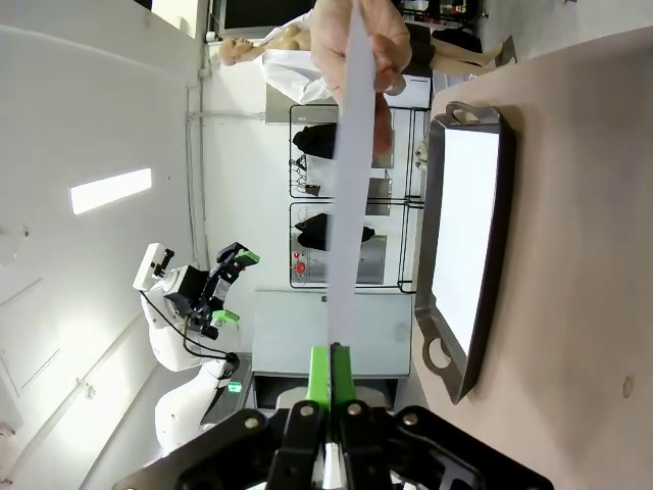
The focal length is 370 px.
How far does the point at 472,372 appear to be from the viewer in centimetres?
38.9

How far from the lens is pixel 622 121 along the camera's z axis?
0.15 m

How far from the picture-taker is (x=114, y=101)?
2.27m

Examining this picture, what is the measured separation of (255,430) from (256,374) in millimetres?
4942

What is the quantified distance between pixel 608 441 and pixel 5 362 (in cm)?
231.5

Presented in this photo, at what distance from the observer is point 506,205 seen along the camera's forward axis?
1.045ft

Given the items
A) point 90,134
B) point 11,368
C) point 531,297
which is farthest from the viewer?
point 90,134

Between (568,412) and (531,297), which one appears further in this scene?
(531,297)

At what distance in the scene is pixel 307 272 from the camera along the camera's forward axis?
4.15 m

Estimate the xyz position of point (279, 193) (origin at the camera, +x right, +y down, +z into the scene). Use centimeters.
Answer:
(-41.6, -67.0, 389.0)

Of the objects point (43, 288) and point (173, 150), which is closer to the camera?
point (43, 288)

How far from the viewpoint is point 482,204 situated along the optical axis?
379mm

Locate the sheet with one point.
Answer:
(348, 195)

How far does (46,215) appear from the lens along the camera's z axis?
178.2 centimetres

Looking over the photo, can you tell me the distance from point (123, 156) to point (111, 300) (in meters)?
1.10

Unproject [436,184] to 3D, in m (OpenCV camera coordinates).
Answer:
(0.176, -0.108, 0.530)

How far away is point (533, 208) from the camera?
0.28m

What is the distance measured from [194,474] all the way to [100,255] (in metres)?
2.73
